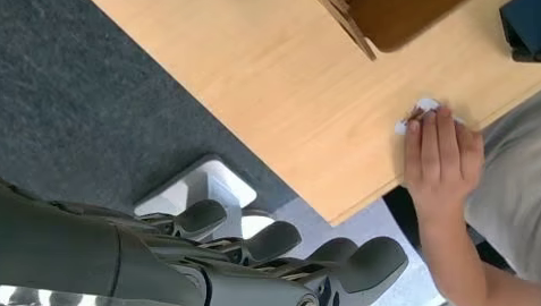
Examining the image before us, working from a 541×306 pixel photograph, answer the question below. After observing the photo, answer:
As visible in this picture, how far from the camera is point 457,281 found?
636mm

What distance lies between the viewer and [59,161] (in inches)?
53.54

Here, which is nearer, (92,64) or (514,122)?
(514,122)

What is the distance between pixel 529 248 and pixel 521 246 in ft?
0.05

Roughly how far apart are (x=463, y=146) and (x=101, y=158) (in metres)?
1.10

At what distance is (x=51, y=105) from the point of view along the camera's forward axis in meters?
1.22

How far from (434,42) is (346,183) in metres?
0.20

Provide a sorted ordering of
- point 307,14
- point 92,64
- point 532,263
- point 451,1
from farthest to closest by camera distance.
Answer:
point 92,64
point 532,263
point 307,14
point 451,1

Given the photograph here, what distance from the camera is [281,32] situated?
41.0 centimetres

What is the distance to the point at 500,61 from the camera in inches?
21.13

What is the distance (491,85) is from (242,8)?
0.33 metres

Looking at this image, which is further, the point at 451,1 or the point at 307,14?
the point at 307,14

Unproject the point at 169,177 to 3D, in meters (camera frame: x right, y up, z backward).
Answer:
(-0.314, -0.074, -1.535)

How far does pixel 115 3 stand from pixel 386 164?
1.224 feet

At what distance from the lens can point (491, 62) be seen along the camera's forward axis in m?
0.53

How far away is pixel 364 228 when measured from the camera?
212.2 centimetres

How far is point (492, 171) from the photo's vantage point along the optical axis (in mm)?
797

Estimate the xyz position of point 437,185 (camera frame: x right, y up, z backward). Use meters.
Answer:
(0.192, -0.036, -0.562)

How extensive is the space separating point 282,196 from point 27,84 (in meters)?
0.93

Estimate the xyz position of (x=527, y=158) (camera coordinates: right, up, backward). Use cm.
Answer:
(39.9, -0.7, -75.1)

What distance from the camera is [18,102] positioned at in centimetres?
118.4

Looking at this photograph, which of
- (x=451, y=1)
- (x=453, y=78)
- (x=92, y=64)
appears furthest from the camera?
(x=92, y=64)
